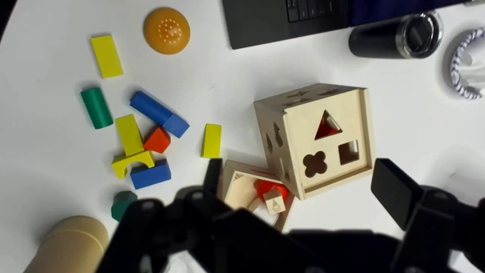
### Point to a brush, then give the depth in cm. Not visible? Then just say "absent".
absent

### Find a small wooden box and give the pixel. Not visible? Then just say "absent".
<332, 145>

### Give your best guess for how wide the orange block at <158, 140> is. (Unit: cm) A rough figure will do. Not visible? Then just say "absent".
It's about 4 centimeters across.

